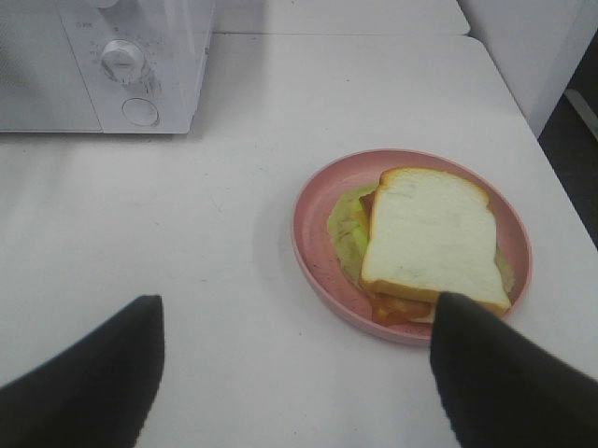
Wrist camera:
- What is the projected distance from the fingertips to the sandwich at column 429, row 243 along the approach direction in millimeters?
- 236 millimetres
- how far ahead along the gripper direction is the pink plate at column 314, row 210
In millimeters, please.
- 316 millimetres
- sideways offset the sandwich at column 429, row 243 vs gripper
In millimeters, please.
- 110 millimetres right
